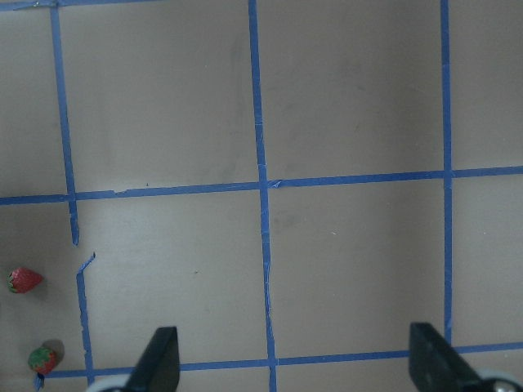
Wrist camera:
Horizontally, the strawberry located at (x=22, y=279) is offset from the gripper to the left.
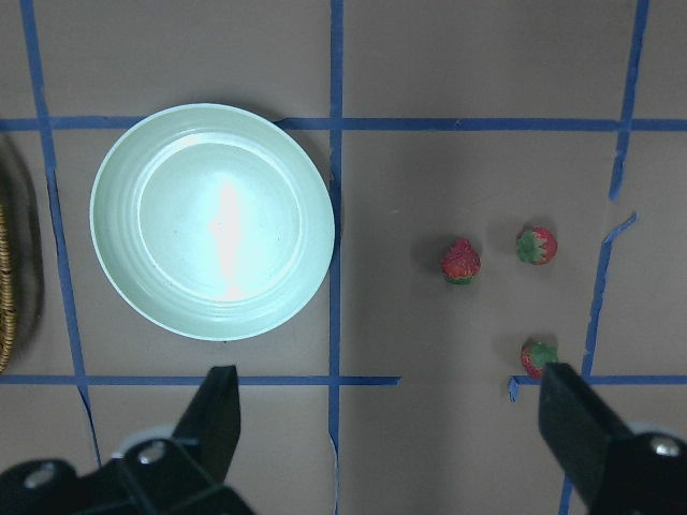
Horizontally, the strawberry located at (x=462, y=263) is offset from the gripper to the right.
